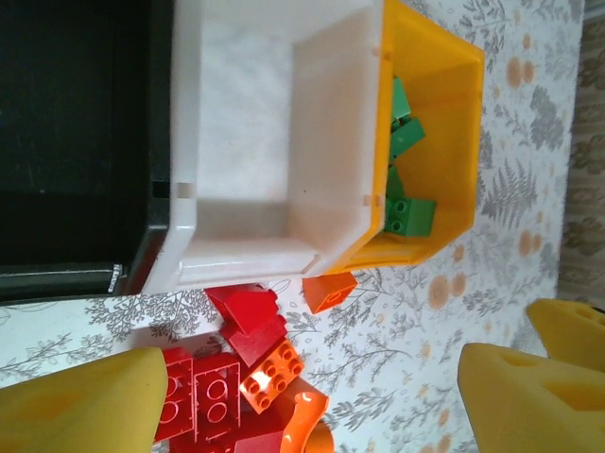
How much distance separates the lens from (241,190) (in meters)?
0.26

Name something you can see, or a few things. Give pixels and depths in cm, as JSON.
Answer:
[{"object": "orange brick", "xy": [271, 368], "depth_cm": 26.4}]

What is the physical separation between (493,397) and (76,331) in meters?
0.21

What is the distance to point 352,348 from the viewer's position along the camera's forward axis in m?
0.34

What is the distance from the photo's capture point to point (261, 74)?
10.17 inches

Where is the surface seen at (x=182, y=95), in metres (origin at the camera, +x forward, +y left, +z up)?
(0.154, 0.052, 0.055)

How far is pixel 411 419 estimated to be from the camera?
1.330 feet

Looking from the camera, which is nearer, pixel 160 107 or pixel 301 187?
pixel 160 107

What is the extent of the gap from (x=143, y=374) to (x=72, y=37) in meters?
0.19

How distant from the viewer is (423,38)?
248 mm

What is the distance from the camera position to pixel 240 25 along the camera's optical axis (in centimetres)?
24.0

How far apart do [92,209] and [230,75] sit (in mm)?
121

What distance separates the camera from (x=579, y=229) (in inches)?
25.17

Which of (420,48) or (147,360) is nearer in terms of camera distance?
(147,360)

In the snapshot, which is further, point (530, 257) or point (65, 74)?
point (530, 257)

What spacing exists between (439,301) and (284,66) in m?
0.30

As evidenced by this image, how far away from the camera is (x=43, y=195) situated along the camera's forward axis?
19.0cm

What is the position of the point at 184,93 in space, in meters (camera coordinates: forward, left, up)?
(0.154, 0.051, 0.056)
